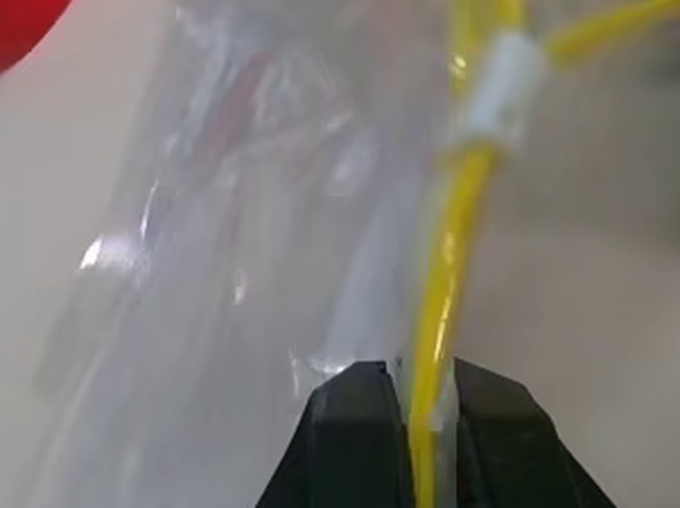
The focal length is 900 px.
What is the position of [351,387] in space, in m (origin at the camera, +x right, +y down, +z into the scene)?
(0.001, 0.012, 0.081)

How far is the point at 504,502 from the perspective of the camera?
68 mm

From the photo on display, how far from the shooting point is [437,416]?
79 mm

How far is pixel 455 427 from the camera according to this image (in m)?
0.078

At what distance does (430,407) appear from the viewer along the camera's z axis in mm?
79

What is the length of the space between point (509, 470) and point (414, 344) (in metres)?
0.017

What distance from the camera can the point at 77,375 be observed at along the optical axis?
0.240 metres

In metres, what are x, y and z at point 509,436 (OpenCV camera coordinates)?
(0.014, 0.015, 0.074)

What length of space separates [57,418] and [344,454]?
184mm

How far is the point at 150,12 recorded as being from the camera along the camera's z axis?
1.047 ft

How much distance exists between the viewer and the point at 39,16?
386mm

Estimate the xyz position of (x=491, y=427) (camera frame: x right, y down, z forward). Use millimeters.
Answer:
(13, 15, 75)

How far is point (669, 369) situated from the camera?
0.430 ft

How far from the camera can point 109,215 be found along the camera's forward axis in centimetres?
26.6
